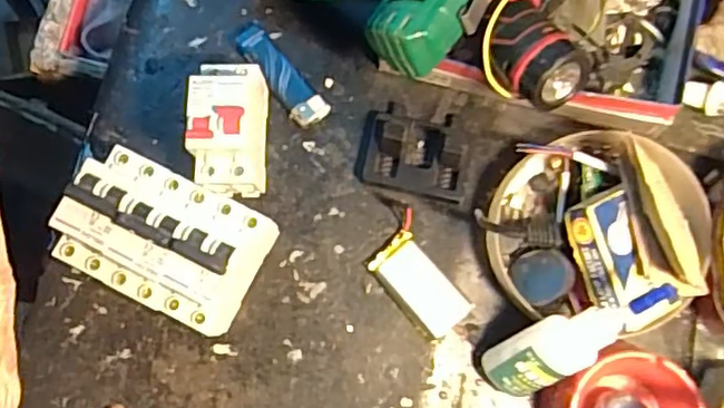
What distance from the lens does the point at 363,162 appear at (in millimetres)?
461

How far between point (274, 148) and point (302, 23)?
0.307 ft

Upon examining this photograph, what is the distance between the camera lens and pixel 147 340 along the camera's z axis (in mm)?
445

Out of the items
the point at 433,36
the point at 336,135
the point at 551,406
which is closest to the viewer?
the point at 433,36

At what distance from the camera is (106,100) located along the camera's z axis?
0.48 m

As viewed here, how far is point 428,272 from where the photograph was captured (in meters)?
0.45

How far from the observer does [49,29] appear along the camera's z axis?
0.56 meters

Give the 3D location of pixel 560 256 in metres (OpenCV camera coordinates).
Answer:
(0.125, 0.033, 0.430)

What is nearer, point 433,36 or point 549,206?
point 433,36

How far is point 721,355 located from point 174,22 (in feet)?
1.43

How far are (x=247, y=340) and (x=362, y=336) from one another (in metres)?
0.07

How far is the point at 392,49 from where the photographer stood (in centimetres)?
37.3

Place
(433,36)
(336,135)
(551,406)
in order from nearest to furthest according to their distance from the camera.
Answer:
(433,36), (551,406), (336,135)

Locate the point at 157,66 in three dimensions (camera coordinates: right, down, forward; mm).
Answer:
(-144, -97, 483)

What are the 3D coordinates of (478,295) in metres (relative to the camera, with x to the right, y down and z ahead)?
(0.077, 0.060, 0.450)

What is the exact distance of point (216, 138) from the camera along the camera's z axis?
401mm

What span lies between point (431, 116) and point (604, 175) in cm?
12.1

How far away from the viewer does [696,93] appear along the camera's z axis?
1.532ft

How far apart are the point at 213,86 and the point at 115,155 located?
7.7 cm

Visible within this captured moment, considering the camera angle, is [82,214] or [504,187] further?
[504,187]

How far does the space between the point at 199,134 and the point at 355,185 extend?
0.11 metres

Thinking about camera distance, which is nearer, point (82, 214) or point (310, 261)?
point (82, 214)

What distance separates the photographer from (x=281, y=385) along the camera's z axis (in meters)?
0.44
